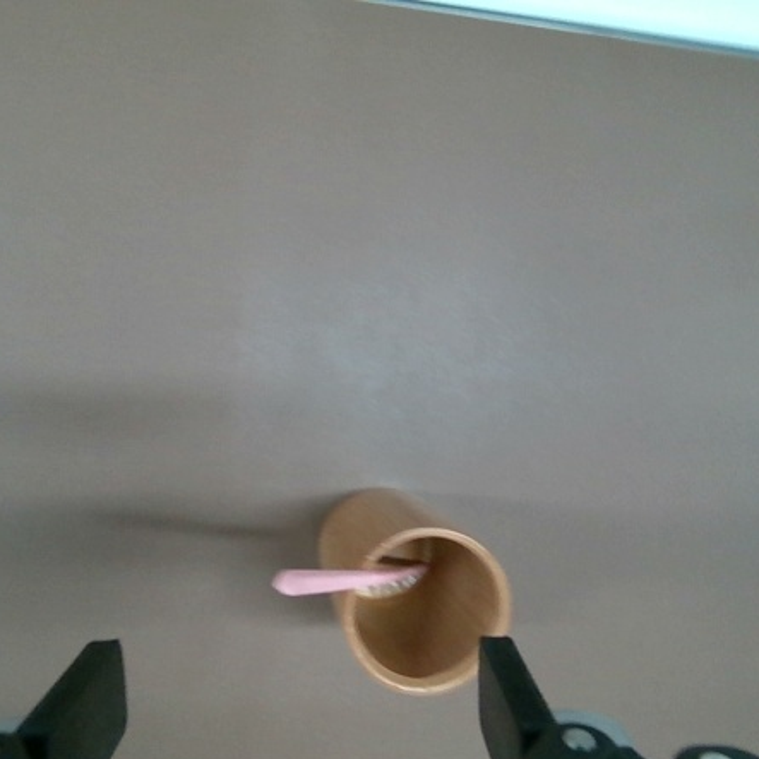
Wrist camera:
nearer to end effector the orange-brown cup at (422, 610) vs the pink chopstick at (345, 581): pink chopstick
